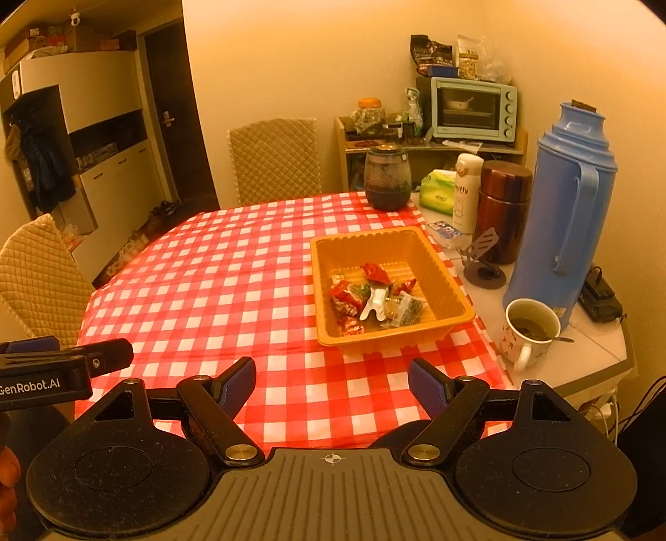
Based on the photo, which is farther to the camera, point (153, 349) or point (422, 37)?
point (422, 37)

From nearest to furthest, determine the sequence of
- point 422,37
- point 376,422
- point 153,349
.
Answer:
1. point 376,422
2. point 153,349
3. point 422,37

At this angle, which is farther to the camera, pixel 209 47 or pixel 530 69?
pixel 209 47

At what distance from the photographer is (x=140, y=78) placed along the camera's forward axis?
2.246 metres

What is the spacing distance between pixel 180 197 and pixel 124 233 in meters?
1.062

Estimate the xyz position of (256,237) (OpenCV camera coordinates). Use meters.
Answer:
(-0.185, -0.124, 0.753)

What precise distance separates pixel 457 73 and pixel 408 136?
39.8cm

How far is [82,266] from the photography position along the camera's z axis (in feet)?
5.968

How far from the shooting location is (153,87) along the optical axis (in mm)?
2456

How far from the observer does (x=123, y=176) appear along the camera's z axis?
2279 mm

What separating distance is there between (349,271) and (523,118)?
4.206 ft

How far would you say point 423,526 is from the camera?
0.037 m

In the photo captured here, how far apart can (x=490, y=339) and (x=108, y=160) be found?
2.967m

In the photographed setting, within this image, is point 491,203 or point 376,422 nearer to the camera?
point 376,422

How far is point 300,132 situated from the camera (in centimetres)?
132.0

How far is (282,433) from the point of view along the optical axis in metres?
0.350

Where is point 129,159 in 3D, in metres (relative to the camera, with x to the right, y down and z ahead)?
(-1.939, -1.233, 2.354)

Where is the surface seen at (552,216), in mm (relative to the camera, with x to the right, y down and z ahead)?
(295, -94, 330)

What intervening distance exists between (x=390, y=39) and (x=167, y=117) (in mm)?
2622

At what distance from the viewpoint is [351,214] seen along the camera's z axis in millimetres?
800

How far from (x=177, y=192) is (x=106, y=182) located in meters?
1.192

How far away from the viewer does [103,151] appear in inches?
82.91

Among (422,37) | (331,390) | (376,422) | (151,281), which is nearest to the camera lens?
(376,422)
